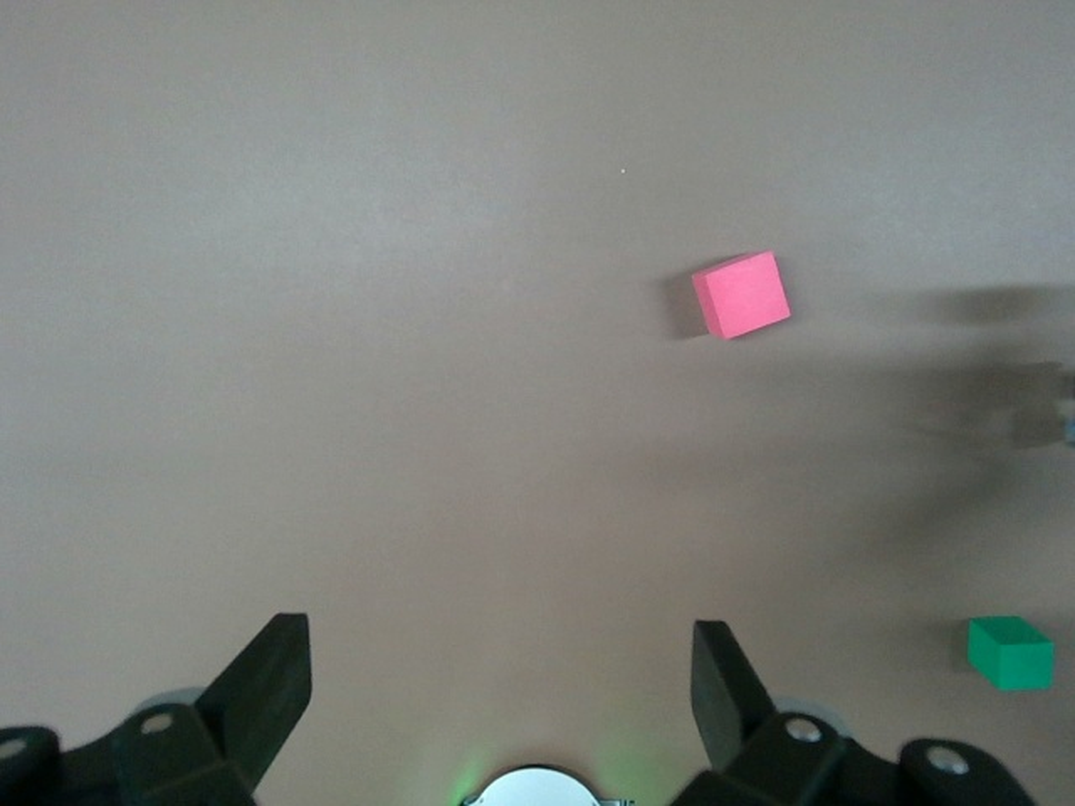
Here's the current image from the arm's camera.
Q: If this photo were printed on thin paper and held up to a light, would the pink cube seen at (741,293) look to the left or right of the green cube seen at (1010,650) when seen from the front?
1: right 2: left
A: 2
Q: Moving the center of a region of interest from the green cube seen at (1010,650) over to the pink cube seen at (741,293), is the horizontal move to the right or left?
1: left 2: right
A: 1
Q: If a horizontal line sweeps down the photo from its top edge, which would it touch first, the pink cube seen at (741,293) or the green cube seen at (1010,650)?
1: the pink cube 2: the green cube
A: 1
